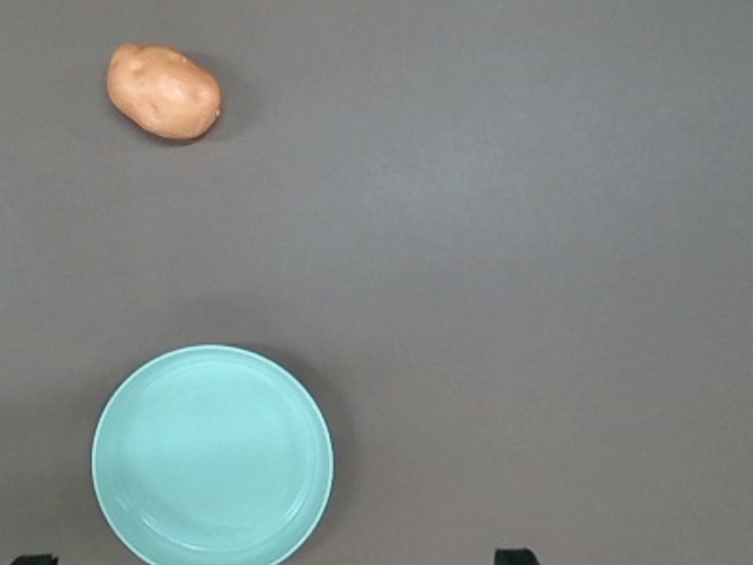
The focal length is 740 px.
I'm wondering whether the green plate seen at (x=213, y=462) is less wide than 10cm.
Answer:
Nope
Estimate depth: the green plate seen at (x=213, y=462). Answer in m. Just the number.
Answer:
0.626
